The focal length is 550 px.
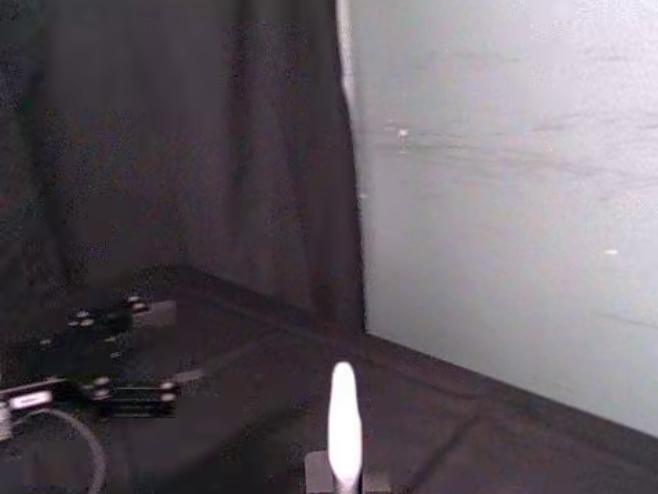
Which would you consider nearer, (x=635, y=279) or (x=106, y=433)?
(x=106, y=433)

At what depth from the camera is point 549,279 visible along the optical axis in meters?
0.783

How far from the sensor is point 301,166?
93.1cm

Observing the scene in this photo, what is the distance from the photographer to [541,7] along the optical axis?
2.252 ft

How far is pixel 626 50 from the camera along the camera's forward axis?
639 mm

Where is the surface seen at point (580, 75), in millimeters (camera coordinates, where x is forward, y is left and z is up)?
(680, -307, 210)

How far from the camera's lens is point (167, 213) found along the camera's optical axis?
882 mm

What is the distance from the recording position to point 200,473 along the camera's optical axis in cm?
42.9

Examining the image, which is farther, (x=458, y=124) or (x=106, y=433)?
(x=458, y=124)

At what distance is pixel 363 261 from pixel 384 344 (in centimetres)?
40.7

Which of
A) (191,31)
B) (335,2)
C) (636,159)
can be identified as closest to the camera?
(636,159)

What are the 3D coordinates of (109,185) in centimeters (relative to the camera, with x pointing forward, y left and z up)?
(81.8, 33.5, 9.4)

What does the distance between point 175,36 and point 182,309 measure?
0.403 metres

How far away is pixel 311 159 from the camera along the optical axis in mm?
925

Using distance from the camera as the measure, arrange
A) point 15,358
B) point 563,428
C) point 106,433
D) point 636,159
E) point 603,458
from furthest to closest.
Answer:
point 636,159 → point 106,433 → point 563,428 → point 603,458 → point 15,358

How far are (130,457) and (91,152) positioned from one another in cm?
49.7

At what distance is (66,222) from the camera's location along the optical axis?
79.9 cm

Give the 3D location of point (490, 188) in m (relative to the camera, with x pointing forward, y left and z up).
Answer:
(0.804, -0.235, 0.085)

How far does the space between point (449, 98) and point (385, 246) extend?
28.1cm

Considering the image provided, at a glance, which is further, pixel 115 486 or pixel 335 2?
pixel 335 2

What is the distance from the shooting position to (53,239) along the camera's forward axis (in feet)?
2.604

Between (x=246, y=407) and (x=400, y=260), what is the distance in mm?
510

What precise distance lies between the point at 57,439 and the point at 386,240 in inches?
24.58
